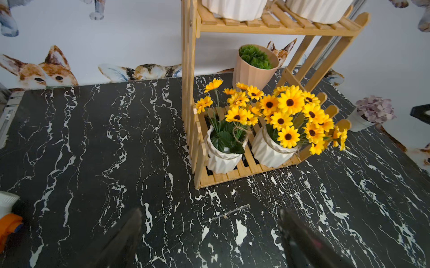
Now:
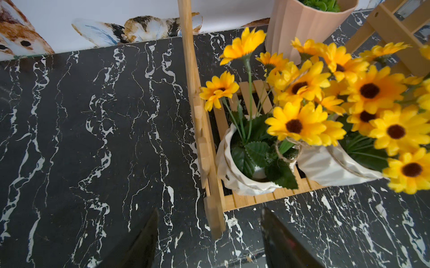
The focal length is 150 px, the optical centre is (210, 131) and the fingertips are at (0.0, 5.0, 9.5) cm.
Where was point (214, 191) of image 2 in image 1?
[199, 159]
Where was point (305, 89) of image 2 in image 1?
[239, 102]
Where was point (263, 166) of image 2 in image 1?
[229, 147]
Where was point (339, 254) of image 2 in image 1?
[282, 210]
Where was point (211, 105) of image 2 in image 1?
[200, 110]
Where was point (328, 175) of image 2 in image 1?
[268, 156]
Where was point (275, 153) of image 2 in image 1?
[234, 139]
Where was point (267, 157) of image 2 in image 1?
[231, 143]
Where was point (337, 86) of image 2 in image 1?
[257, 103]
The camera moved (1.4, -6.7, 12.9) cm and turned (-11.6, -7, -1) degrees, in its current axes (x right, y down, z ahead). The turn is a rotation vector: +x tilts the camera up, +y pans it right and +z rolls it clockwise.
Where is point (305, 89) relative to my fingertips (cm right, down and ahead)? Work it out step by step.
Match in image 1: (239, 102)
Lens distortion: small
Without the rotation = (239, 102) rotated by (11.6, 7, 1) degrees = (262, 68)
Disparity in x = 262 - 305 = -43 px
Pixels from centre = 262 - 210 = 52 px
Depth = (focal length * move right - pixels from centre * move ahead) / disparity = (150 * 1.4 - 52 * 12.9) / (-43) = (210 - 670.8) / (-43) = -460.8 / (-43) = 10.7 cm
Right of the camera ≈ 6.8 cm
Down from the camera ≈ -2.8 cm
Offset = (right, down, depth) - fingertips = (6.8, -2.8, 10.7) - (0.0, 5.0, 9.5) = (6.8, -7.8, 1.2) cm
Is that point where the fingertips would close? no
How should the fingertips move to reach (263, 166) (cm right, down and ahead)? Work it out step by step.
Match in image 1: (229, 147)
Lens distortion: small
Without the rotation = (229, 147) rotated by (11.6, 7, 1) degrees = (248, 117)
Disparity in y = 117 - 166 = -49 px
Pixels from centre = 117 - 131 = -14 px
Depth = (focal length * move down - pixels from centre * move ahead) / disparity = (150 * (-6.7) - (-14) * 12.9) / (-49) = (-1005 - (-180.6)) / (-49) = -824.4 / (-49) = 16.8 cm
Right of the camera ≈ 6.0 cm
Down from the camera ≈ 3.7 cm
Offset = (right, down, depth) - fingertips = (6.0, 3.7, 16.8) - (0.0, 5.0, 9.5) = (6.0, -1.3, 7.3) cm
Is that point where the fingertips would close? no
